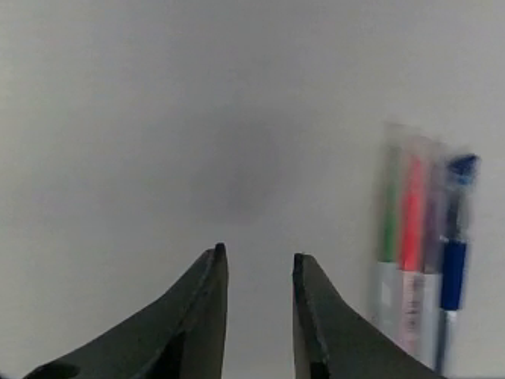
**Question:** how much distance between gripper fingers and the blue pen seen at x=463, y=167
Use centimetres. Leave out the unit.
**Answer:** 12

